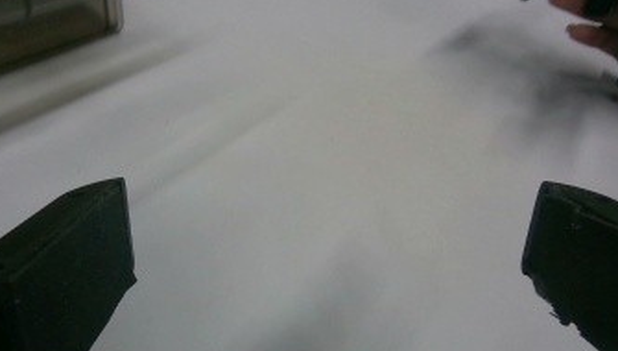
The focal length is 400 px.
For my depth test, please say which of the point at <382, 41> and the point at <314, 252> is the farther object.

The point at <382, 41>.

Do you think the point at <572, 84> or the point at <117, 213> is closer to the camera?

The point at <117, 213>.

How far does the point at <469, 261> lie from the point of view of this shot?

201 millimetres.

What distance is the point at <427, 333> from the camera at?

170 millimetres.

how far between the point at <117, 213> and the point at <314, 252>

111 millimetres.

what is distance of the point at <253, 270> to the camera

165 millimetres.

